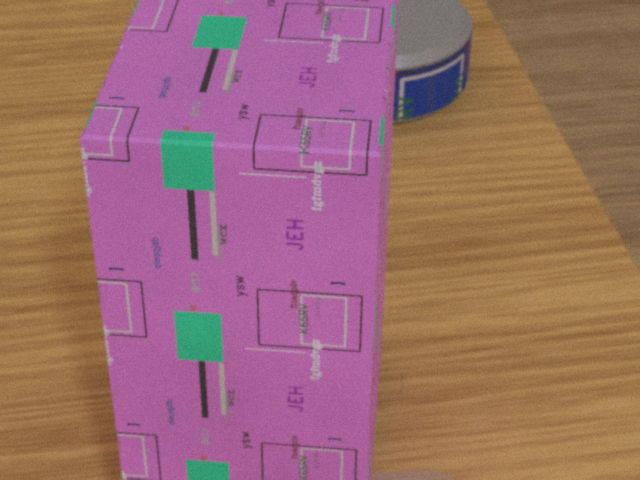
> Compare the depth of the surface at (185, 462) and the surface at (593, 157). Which is farther? Reply in plain English.
Seen from the camera, of the surface at (185, 462) and the surface at (593, 157) the further one is the surface at (593, 157).
> Depth difference? the surface at (336, 454) vs. the surface at (273, 113). Reply in plain English.
From the viewpoint, the surface at (336, 454) is farther than the surface at (273, 113) by approximately 4.7 centimeters.
> Where along the depth axis is the surface at (158, 237), counting from the camera? Reply in plain English.
From where the picture was taken, the surface at (158, 237) is about 30.1 centimeters away.
> Compute the depth of the surface at (234, 210) in camera coordinates. Reply in plain English.
The estimated depth of the surface at (234, 210) from the camera is 29.4 centimeters.
> What is the distance between the camera and the surface at (307, 17)? Reply in plain English.
Looking through the camera, the surface at (307, 17) is about 32.8 centimeters away.
> How far from the surface at (336, 454) is the surface at (158, 237)? Reply in plain English.
A straight line from the surface at (158, 237) to the surface at (336, 454) would be 8.0 centimeters long.
